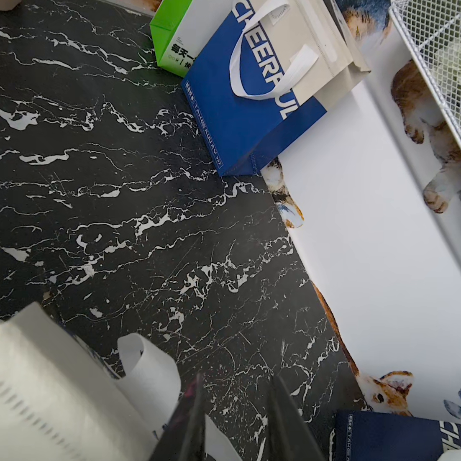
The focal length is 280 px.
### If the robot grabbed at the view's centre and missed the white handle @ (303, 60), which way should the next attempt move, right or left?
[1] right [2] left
1

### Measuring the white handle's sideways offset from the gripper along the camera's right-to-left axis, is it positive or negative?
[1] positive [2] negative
2

